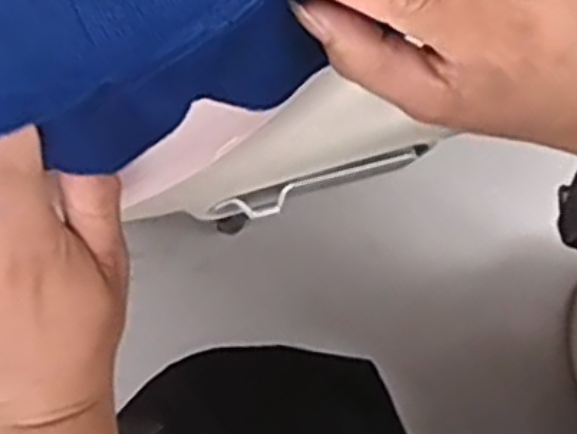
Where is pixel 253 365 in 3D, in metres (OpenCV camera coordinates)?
(-0.025, 0.102, 0.630)

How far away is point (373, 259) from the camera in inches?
34.18

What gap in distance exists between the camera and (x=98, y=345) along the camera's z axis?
320 millimetres

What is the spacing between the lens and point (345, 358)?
66.4cm

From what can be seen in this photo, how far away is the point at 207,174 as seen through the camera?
20.16 inches

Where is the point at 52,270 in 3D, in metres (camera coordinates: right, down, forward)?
(-0.080, 0.018, 0.301)

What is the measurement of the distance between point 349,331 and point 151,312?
0.606 feet

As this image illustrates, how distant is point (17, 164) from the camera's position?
0.272 m

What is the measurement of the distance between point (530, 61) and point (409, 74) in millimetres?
45

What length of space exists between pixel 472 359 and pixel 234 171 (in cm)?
42.9

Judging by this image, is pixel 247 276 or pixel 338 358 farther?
pixel 247 276

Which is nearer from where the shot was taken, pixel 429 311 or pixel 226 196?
pixel 226 196

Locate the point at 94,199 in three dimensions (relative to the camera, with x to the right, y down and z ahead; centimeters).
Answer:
(-6.5, -0.6, 30.2)

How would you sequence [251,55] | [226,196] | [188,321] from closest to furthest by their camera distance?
[251,55]
[226,196]
[188,321]

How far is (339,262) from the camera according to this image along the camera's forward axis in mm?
864

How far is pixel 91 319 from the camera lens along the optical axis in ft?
1.027

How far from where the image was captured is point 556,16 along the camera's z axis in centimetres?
27.7

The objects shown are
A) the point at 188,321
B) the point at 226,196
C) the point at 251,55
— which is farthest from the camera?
the point at 188,321

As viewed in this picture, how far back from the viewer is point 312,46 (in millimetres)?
308

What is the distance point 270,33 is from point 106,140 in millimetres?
62

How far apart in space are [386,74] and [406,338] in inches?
22.77

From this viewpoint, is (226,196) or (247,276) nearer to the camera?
(226,196)

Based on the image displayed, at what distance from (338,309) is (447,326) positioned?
0.331 feet
